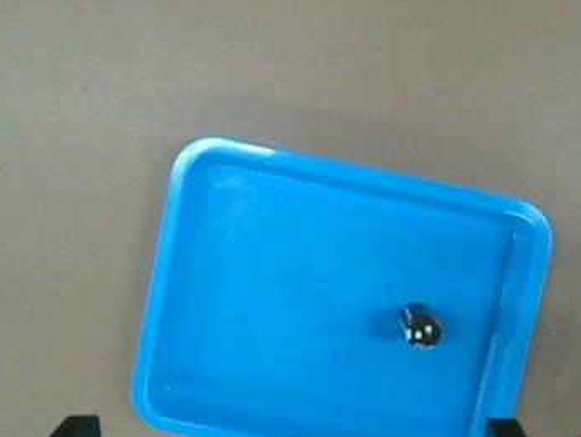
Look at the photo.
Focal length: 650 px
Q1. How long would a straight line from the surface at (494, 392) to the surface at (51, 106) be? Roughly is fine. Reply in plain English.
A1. Just about 19 in.

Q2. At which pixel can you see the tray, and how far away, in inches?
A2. (295, 429), 23 in

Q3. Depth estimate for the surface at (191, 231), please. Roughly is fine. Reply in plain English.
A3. The depth is 23 in.

